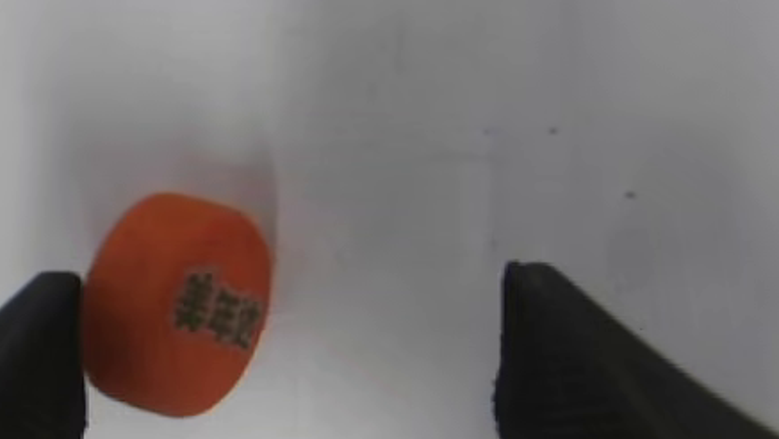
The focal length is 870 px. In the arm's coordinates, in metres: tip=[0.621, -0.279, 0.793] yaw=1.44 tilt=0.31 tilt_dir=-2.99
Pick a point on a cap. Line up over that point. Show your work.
Cap: at (177, 304)
Going straight down, the gripper lands at: (300, 307)
Gap right in the picture ≈ -0.014 m
Gap up in the picture ≈ 0.007 m
Picture right, in the arm's axes = (cos(yaw), sin(yaw)) = (cos(1.44), sin(1.44)) = (0.130, 0.991)
Picture up, in the arm's axes = (-sin(yaw), cos(yaw)) = (-0.991, 0.130)
Move = gap right · picture right + gap up · picture up = -0.014 · (0.130, 0.991) + 0.007 · (-0.991, 0.130) = (-0.009, -0.013) m
Goal = tip + move = (0.621, -0.279) + (-0.009, -0.013) = (0.612, -0.292) m
Length of the move = √((-0.009)² + (-0.013)²) = 0.016 m
Lined up to begin with (within 0.02 m)? 0.016 < 0.02, so yes
